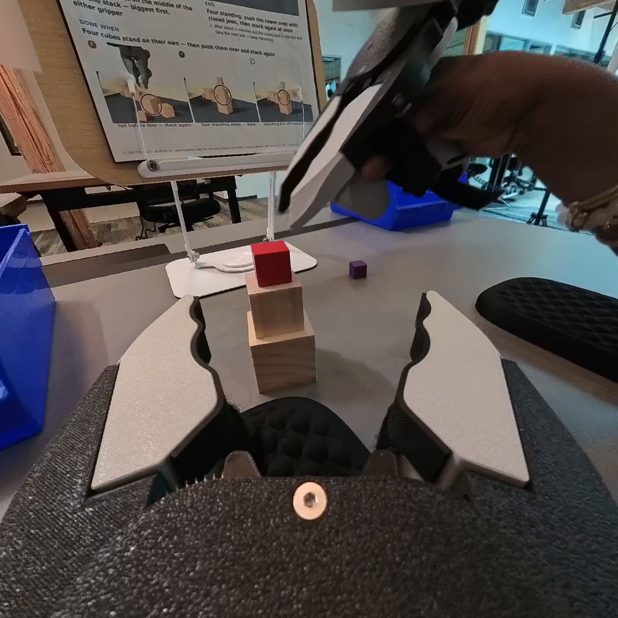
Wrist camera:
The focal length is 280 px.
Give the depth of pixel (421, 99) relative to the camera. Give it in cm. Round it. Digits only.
17
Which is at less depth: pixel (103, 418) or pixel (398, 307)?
pixel (103, 418)
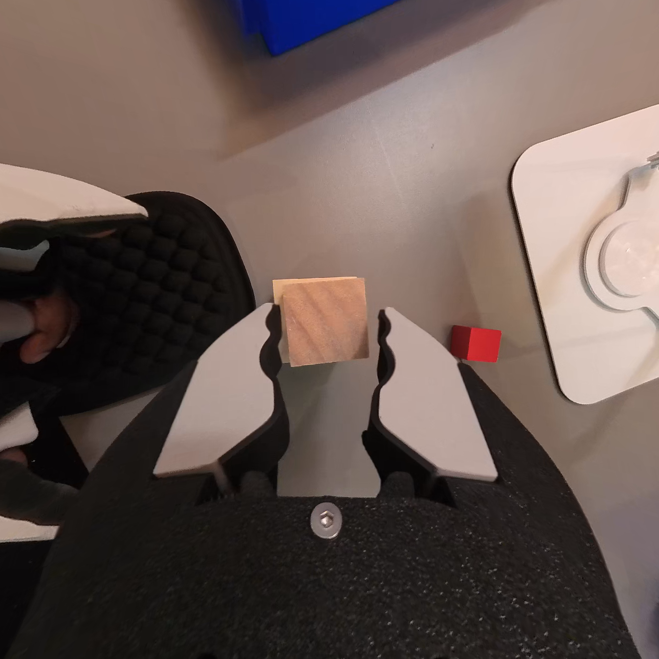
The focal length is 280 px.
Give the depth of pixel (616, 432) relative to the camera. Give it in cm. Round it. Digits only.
26
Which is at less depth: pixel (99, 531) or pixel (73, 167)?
pixel (99, 531)
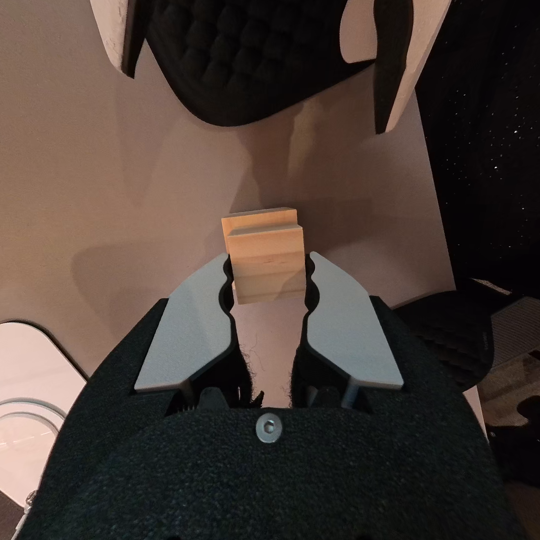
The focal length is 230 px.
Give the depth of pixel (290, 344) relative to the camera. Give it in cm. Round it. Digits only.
24
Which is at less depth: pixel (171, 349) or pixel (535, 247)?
pixel (171, 349)
